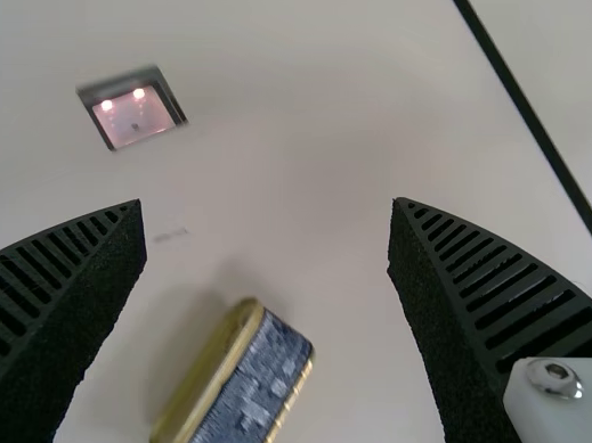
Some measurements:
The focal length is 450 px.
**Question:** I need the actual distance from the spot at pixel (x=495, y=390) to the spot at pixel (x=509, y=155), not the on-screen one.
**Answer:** Approximately 0.45 metres

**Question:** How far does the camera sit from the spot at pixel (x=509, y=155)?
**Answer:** Approximately 0.46 metres

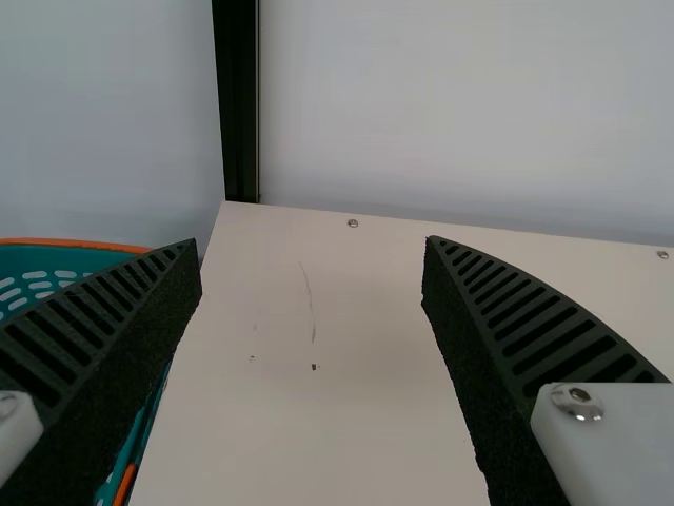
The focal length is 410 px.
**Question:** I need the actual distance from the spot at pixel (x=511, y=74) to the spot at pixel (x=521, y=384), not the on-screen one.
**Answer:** Approximately 0.49 metres

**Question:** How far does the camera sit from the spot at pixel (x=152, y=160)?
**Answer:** Approximately 0.56 metres

